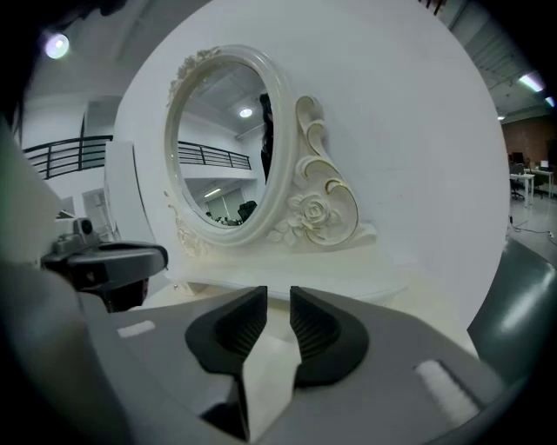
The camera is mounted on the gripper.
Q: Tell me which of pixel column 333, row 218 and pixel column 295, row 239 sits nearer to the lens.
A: It's pixel column 333, row 218.
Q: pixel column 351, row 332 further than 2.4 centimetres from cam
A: Yes
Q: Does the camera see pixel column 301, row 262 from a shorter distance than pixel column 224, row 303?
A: No
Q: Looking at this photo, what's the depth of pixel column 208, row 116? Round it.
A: About 352 centimetres from the camera.
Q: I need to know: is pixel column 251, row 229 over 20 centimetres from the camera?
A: Yes
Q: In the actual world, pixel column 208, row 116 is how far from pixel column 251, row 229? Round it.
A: Roughly 536 centimetres in a straight line.
